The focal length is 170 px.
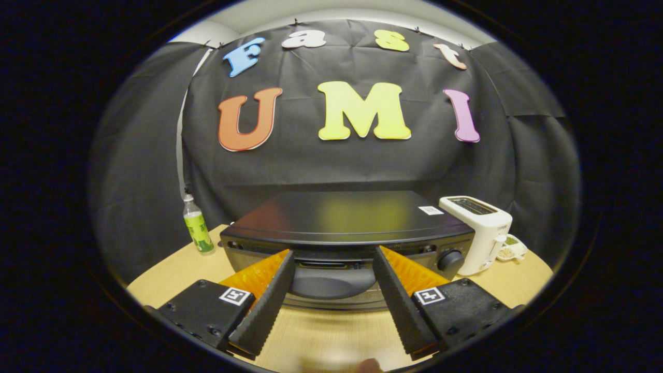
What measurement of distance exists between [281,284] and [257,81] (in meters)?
0.792

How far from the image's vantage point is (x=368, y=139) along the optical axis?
1.774 feet

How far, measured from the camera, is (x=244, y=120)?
525 mm

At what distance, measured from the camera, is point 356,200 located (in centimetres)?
29.5

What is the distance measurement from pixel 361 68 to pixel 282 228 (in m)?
0.735

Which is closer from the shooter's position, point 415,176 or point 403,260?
point 403,260

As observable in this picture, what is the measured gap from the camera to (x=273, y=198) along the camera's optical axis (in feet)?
1.031

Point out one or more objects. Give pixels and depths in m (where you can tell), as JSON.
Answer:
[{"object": "wooden table", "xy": [171, 270]}, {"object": "black toaster oven", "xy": [344, 217], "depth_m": 0.216}, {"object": "round knob", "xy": [449, 259], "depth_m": 0.138}, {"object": "white slot toaster", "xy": [479, 233]}, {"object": "handle bar", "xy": [333, 283]}, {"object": "green label", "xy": [197, 225], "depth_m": 0.306}]

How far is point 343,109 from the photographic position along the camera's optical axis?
532 mm

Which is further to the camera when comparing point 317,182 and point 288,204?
point 317,182

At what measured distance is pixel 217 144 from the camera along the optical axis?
0.530 metres

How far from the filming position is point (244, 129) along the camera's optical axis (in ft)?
1.739

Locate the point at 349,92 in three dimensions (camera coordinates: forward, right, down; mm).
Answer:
(526, 49, -412)

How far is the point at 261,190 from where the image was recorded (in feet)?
1.823

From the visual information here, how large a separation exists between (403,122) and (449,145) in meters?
0.218

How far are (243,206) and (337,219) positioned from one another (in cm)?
50.6

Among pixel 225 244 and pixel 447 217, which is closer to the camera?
pixel 225 244

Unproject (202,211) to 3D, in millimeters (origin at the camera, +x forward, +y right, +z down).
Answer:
(582, -628, 123)
